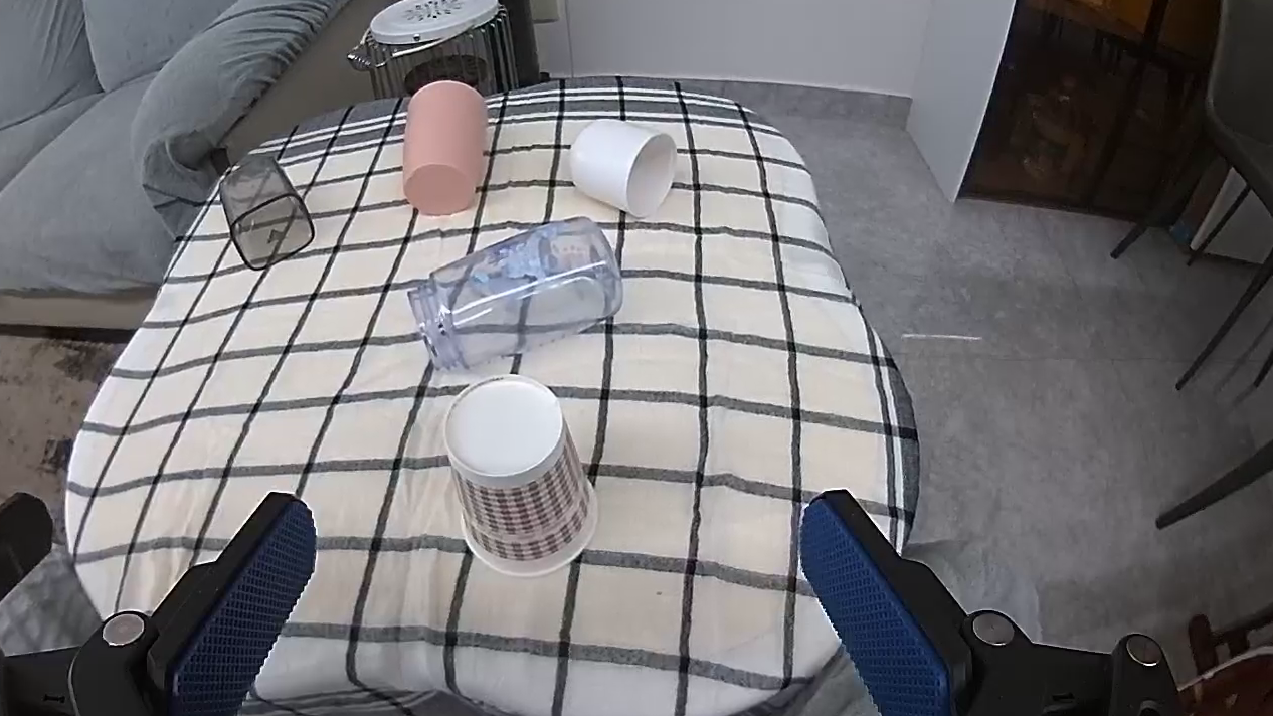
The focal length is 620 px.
Splitting the image with a vertical line between the patterned paper cup at (524, 490) and the smoked square cup at (264, 215), is the smoked square cup at (264, 215) in the left or right part? Return JSON.
=> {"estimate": "left"}
Suppose the right side of the image were blacked out. Would the pink cup at (440, 148) be hidden? Return JSON.
=> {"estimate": "no"}
If the image is given a quarter turn counterclockwise, would the smoked square cup at (264, 215) end up below or above the white cup at (624, 165)? Return JSON.
=> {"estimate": "below"}
